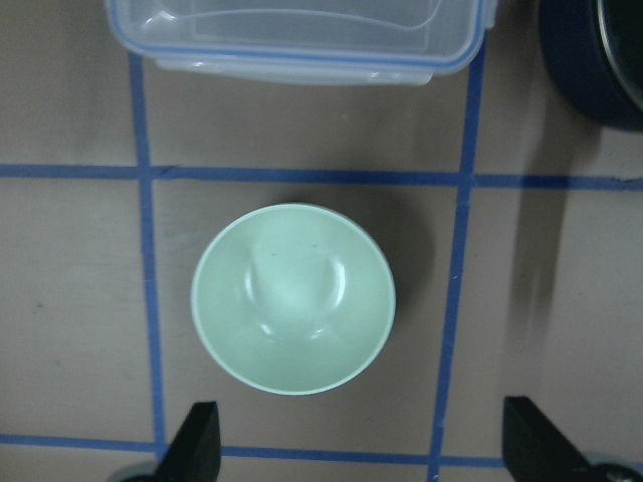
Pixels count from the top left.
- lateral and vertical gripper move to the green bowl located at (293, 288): 0.04m left, 0.00m up.
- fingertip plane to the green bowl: 0.20m.
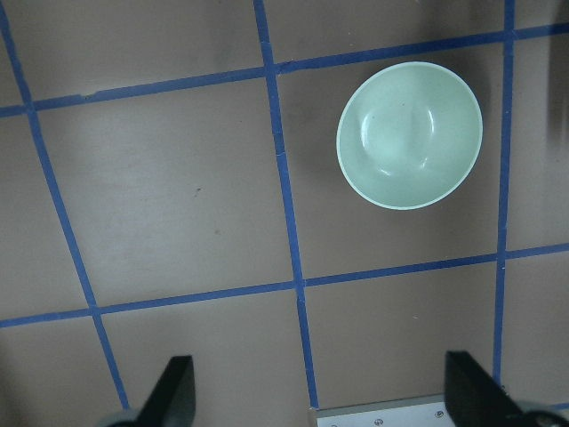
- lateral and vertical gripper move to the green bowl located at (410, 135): 0.11m right, 0.11m up.
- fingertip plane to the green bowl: 0.28m.
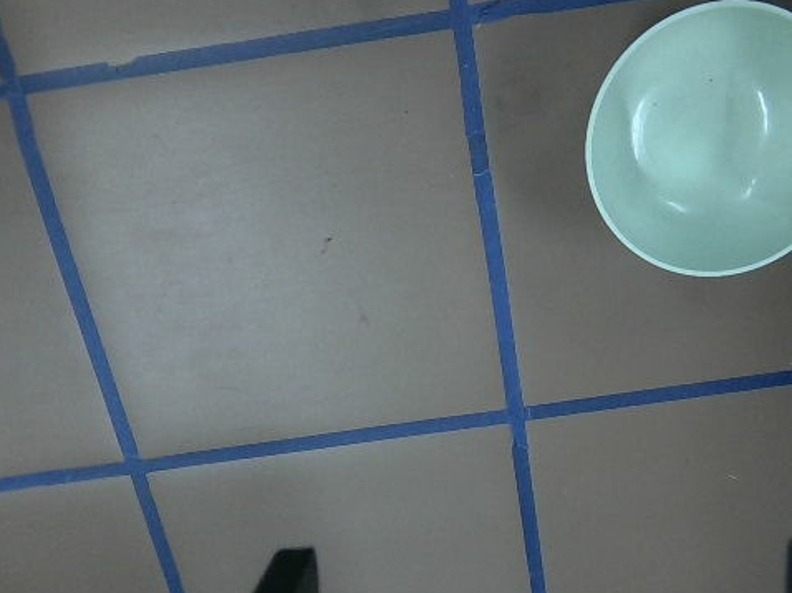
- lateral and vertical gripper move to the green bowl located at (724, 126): 0.11m right, 0.12m up.
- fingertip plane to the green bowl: 0.28m.
